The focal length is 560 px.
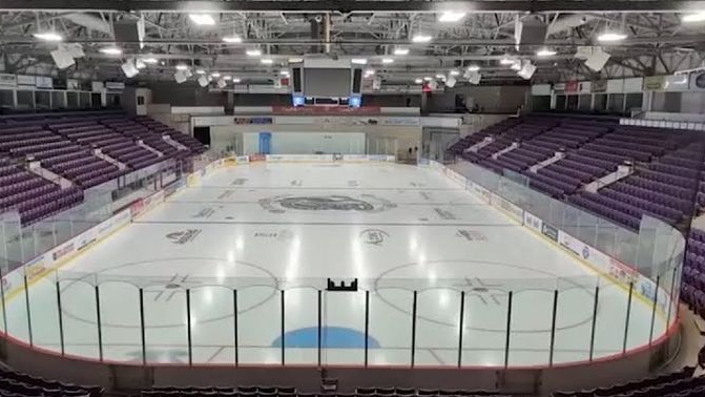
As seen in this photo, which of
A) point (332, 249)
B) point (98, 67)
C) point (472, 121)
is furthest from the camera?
point (472, 121)

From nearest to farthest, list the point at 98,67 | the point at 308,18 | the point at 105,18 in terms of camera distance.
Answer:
the point at 105,18 < the point at 308,18 < the point at 98,67

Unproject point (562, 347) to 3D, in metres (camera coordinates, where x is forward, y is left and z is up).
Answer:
(9.11, -3.29, -2.36)

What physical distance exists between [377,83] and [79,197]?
18.1m

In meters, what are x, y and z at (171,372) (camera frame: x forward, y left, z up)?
(8.20, 2.73, -2.61)

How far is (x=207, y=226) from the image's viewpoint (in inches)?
729

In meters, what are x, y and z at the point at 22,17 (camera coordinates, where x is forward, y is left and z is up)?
(20.26, 12.33, 6.75)

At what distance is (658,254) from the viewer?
34.7 feet

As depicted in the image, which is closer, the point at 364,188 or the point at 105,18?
the point at 105,18

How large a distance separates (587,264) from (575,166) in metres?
12.7

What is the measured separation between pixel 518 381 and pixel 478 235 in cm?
958

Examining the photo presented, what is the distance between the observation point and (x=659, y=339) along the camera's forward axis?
9.56 m

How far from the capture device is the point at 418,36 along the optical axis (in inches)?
582

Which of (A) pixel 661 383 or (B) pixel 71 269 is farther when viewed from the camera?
(B) pixel 71 269

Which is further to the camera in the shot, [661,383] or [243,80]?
[243,80]

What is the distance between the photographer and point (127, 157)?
2933cm

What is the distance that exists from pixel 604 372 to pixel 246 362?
18.0 feet

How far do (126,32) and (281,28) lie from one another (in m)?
17.5

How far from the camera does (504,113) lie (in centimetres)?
4309

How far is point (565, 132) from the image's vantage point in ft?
105

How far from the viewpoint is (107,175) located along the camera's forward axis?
79.5ft

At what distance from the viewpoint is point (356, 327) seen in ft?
32.9

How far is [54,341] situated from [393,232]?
37.3 ft
